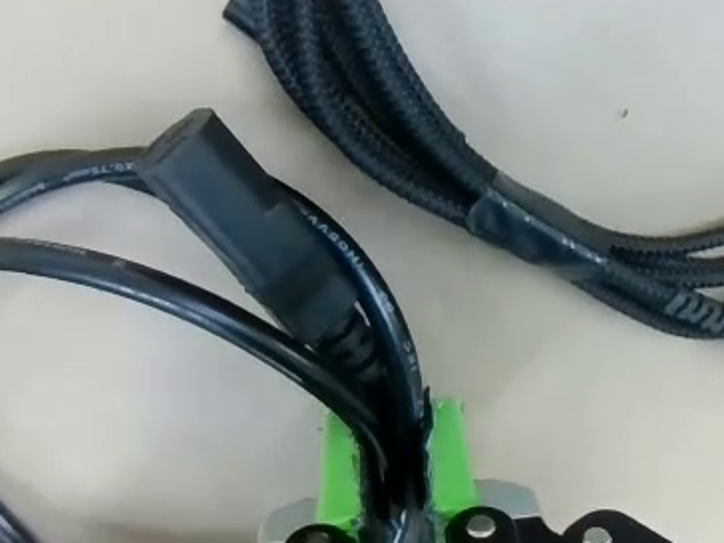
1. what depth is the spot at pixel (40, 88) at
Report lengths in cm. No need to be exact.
16 centimeters
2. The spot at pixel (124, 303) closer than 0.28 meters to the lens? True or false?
true
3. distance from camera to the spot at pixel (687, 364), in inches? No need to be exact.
6 inches
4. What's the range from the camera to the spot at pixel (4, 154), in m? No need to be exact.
0.16 meters
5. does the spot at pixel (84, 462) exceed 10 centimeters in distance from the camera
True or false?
true
